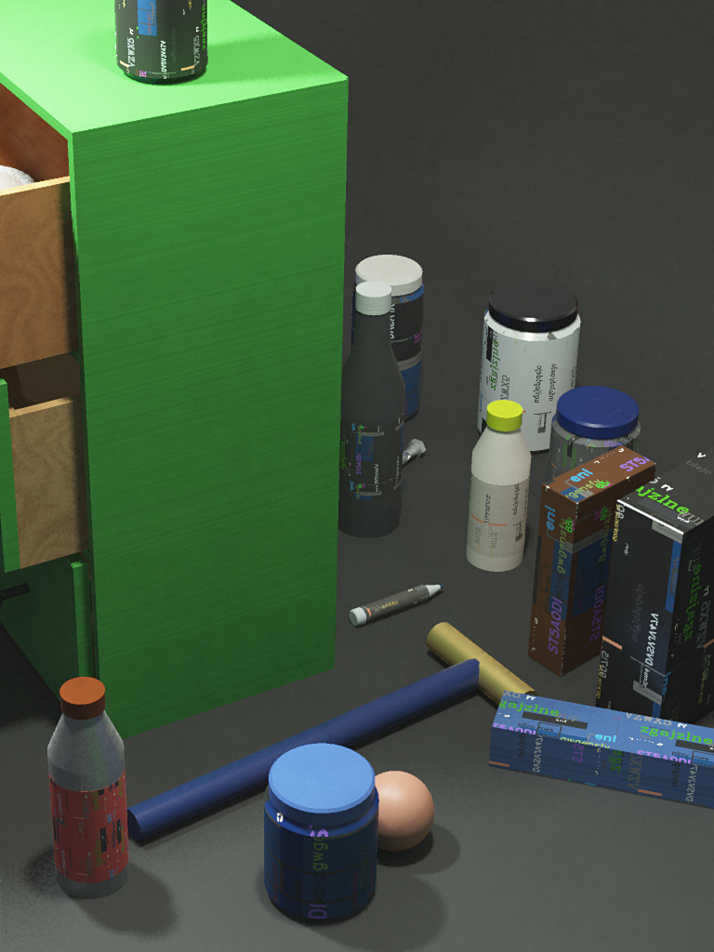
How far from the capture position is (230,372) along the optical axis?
1.49 metres

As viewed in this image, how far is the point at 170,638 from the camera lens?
1.58m

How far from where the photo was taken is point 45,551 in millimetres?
1502

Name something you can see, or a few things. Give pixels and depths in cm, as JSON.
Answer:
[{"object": "hammer", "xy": [337, 730], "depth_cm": 158.6}, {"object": "jar", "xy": [321, 831], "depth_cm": 140.1}]

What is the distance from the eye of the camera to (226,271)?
1.45 meters

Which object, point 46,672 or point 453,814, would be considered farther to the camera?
point 46,672

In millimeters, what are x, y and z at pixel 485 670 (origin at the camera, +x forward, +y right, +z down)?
(1653, 102, 154)

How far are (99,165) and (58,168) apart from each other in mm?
225

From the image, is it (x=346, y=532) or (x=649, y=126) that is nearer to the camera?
(x=346, y=532)

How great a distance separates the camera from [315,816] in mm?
1395

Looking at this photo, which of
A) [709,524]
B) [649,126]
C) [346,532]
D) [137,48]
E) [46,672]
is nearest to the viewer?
[137,48]

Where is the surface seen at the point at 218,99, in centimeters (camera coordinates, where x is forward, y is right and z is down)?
(138.9, -9.2, -25.0)

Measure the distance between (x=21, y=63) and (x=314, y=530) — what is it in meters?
0.42

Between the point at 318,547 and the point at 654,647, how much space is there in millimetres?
268

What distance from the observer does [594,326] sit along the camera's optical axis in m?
2.21

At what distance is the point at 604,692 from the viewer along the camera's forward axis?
1628 millimetres

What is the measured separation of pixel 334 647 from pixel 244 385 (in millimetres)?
278

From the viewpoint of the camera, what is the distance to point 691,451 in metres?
1.99
